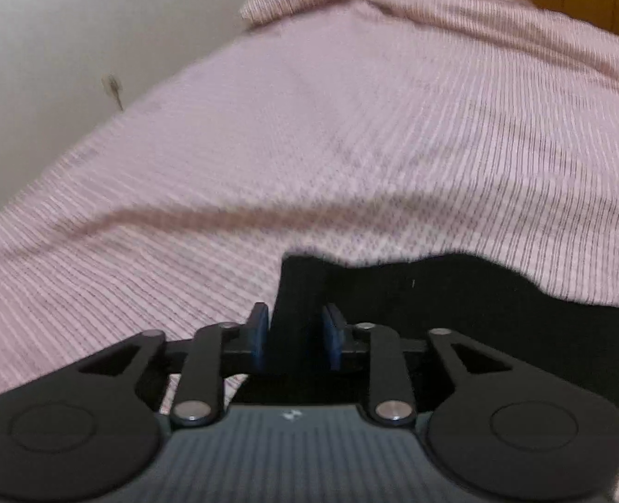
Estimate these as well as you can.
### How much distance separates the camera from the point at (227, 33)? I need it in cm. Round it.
169 cm, roughly.

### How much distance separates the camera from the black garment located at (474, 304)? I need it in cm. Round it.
The camera is 18 cm from the black garment located at (474, 304).

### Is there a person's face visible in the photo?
No, there isn't.

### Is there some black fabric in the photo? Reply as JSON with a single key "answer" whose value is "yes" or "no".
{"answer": "yes"}

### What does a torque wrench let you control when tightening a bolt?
The amount of torque applied

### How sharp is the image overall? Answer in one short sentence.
The image is rather soft and slightly blurry, especially in the background.

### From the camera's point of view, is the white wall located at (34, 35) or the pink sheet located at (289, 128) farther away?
The white wall, it's more distant.

